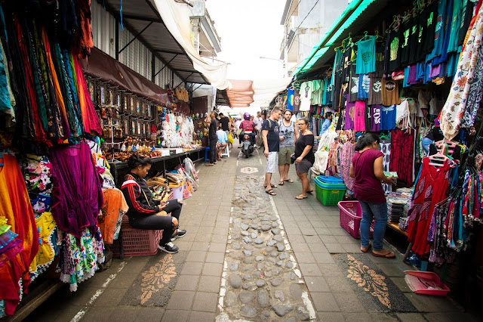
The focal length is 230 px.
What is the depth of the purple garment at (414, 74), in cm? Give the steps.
Opposite edges: (411, 65), (413, 84)
Physical span ≈ 30.6 cm
Span in the image = √((413 - 411)² + (84 - 65)²) = 19 px
Distance = focal length · physical span / span in the image = 230 · 30.6 / 19 = 370.4 cm
